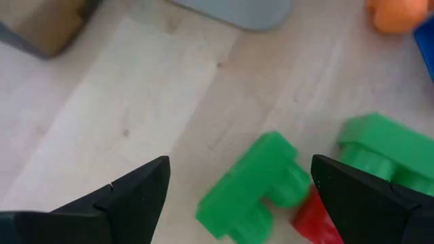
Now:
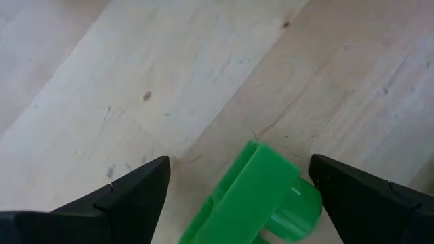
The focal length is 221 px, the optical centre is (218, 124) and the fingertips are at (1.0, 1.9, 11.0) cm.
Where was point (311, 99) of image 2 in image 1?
[246, 116]
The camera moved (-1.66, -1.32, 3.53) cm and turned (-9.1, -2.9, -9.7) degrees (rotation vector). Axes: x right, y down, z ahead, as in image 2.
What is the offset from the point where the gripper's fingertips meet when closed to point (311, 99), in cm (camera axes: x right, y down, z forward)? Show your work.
In image 1: (246, 116)
Lens distortion: small
Corrected for the turn = (246, 116) rotated by (9.1, 2.9, 9.7) degrees = (262, 86)
Parallax in x = 262 - 311 = -49 px
Pixels from centre = 262 - 218 = 44 px
Depth = (focal length * move right - pixels from centre * move ahead) / parallax = (221 * (-1.66) - 44 * 3.53) / (-49) = (-366.86 - 155.32) / (-49) = -522.18 / (-49) = 10.7 cm
Right of the camera = (x - centre x) * depth / focal length = (311 - 218) * 10.7 / 221 = 4.5 cm
Down from the camera = (y - centre y) * depth / focal length = (99 - 124) * 10.7 / 221 = -1.2 cm
Offset = (right, down, depth) - fingertips = (4.5, -1.2, 10.7) - (1.0, 1.9, 11.0) = (3.5, -3.1, -0.3) cm
Between the fingers? no
